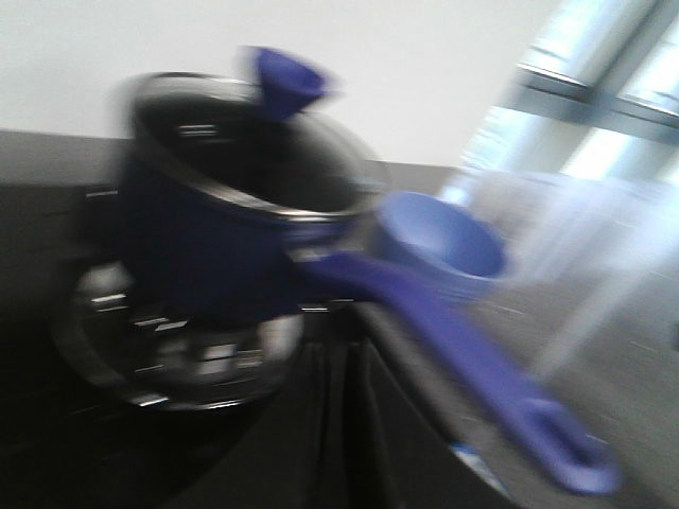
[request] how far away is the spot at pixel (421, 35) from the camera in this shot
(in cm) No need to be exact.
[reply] The distance between the lens and the spot at pixel (421, 35) is 67 centimeters.
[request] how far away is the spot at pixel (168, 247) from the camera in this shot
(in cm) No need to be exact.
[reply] The spot at pixel (168, 247) is at a depth of 28 centimeters.
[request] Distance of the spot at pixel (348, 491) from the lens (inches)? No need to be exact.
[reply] Measured from the camera, the spot at pixel (348, 491) is 4 inches away.
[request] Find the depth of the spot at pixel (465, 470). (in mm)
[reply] The distance from the camera to the spot at pixel (465, 470) is 67 millimeters.
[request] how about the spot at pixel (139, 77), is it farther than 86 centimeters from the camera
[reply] No
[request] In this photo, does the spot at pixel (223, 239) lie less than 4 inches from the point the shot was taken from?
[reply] No
